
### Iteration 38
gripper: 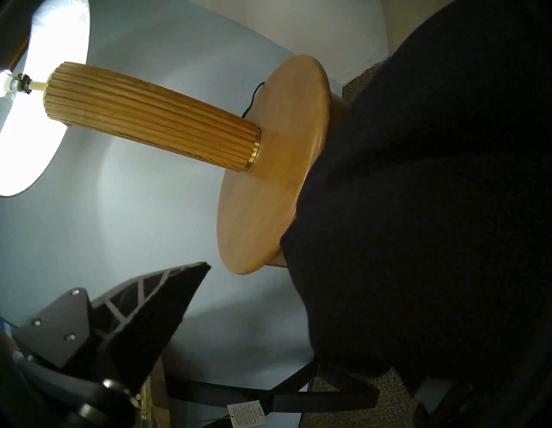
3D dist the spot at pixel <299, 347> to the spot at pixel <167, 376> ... 575 mm.

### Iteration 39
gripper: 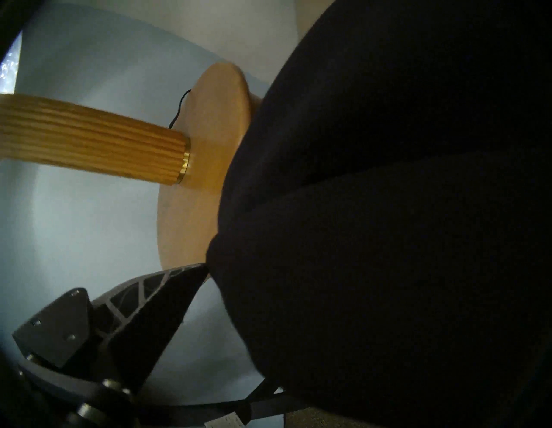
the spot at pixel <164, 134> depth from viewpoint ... 394 mm.

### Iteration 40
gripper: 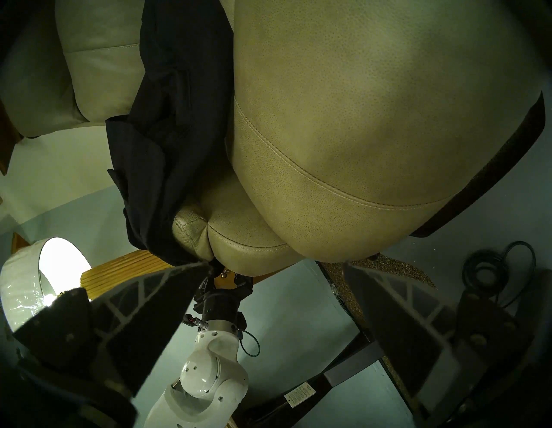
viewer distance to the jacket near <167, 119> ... 342 mm.
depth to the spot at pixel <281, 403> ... 672 mm.
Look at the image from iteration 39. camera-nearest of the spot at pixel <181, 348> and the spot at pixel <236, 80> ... The spot at pixel <236, 80>.
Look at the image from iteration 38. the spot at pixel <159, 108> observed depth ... 352 mm.
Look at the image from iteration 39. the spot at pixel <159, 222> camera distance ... 565 mm.
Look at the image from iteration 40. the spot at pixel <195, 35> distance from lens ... 225 mm.
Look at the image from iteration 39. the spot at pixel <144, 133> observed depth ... 365 mm.
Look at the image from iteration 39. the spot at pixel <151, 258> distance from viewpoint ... 691 mm.
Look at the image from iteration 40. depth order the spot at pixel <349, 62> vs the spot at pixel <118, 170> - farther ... The spot at pixel <118, 170>.
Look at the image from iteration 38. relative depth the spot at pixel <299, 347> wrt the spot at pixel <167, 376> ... 303 mm.
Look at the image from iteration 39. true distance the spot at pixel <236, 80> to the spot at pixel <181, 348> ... 844 mm.
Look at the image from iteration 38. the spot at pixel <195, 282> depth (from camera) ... 95 mm.
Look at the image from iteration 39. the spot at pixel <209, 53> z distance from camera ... 1019 mm.
